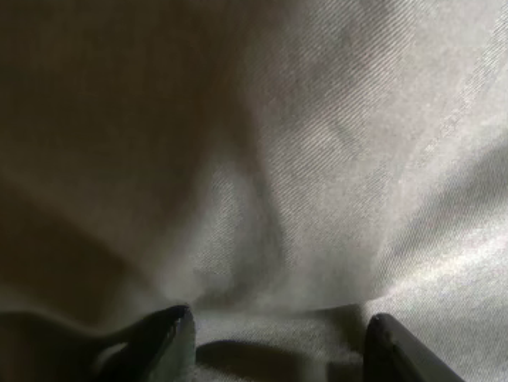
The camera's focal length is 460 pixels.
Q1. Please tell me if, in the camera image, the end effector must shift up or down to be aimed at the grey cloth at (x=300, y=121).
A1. up

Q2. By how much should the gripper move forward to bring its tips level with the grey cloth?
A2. approx. 0.5 inches

